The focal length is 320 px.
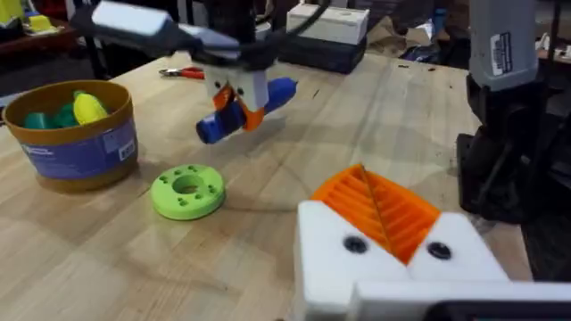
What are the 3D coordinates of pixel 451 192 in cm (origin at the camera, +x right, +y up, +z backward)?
(23.2, -3.9, -44.9)

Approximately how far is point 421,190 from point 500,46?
19.5cm

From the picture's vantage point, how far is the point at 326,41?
0.807 metres

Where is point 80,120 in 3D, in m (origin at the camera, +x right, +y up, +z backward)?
(-0.249, 0.053, -0.400)

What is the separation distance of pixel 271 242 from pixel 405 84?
569mm

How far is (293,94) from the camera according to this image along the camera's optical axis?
547mm

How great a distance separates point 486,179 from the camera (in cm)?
43.3

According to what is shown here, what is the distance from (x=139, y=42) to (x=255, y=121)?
180 mm

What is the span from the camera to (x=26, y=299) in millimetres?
296

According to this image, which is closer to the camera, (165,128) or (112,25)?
(112,25)

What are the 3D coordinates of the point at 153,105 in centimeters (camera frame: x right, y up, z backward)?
(-24.3, 11.0, -61.2)

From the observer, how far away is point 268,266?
336mm

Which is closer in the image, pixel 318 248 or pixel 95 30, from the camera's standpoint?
pixel 318 248

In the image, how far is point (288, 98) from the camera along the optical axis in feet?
1.779

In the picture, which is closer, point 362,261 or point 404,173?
point 362,261

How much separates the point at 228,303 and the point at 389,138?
0.385 metres

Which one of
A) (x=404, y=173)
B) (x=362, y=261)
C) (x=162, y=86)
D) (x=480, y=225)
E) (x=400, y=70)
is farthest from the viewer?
(x=400, y=70)

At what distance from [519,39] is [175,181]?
0.425 m

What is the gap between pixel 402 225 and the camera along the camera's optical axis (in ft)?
0.431

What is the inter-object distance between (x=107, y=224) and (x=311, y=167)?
27.3 centimetres

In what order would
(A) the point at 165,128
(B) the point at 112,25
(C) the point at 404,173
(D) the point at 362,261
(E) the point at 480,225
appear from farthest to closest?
(A) the point at 165,128
(C) the point at 404,173
(E) the point at 480,225
(B) the point at 112,25
(D) the point at 362,261

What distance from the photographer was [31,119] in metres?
0.398

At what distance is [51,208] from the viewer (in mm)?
387
